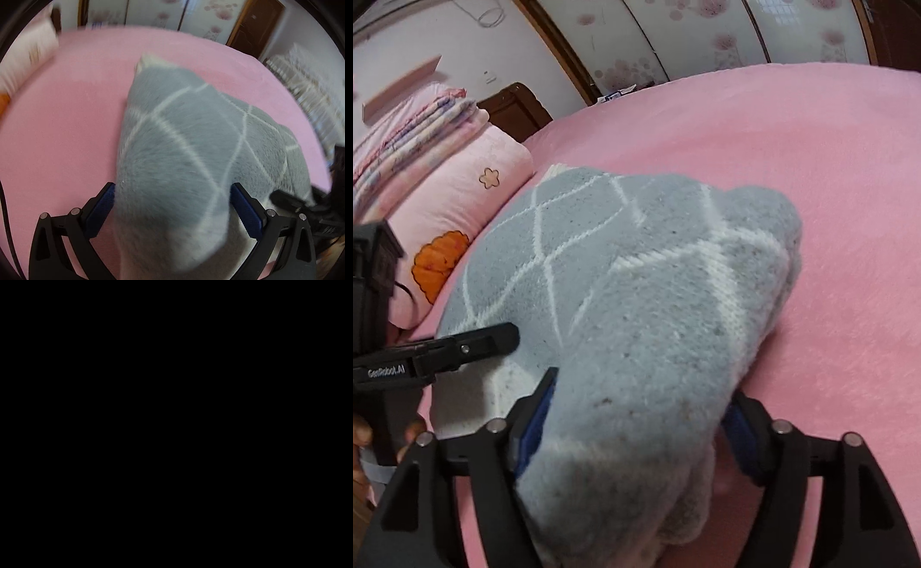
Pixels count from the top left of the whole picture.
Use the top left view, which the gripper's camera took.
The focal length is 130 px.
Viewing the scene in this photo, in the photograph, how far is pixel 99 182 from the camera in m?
0.143

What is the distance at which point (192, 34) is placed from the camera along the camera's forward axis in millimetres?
1218

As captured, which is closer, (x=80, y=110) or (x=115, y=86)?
(x=80, y=110)

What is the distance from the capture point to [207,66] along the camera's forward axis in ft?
1.504

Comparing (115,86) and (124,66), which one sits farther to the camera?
(124,66)

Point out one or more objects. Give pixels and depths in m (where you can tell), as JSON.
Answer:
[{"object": "grey knitted garment", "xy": [183, 155]}, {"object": "pink bed", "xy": [64, 129], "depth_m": 0.190}]

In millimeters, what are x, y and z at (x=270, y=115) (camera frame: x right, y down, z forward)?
(354, -110, 374)

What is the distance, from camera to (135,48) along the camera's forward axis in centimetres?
45.5

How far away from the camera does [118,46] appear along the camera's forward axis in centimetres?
45.0

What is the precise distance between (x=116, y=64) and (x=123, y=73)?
78mm

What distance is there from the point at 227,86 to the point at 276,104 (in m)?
0.302

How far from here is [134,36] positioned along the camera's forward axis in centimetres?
57.6

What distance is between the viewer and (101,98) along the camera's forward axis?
252mm

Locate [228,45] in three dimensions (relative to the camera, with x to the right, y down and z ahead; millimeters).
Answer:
(778, -1376, 1307)

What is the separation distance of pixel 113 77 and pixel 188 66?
268mm

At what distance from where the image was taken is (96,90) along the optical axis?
265mm

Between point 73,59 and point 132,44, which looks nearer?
point 73,59

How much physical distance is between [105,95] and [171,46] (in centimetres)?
49.7
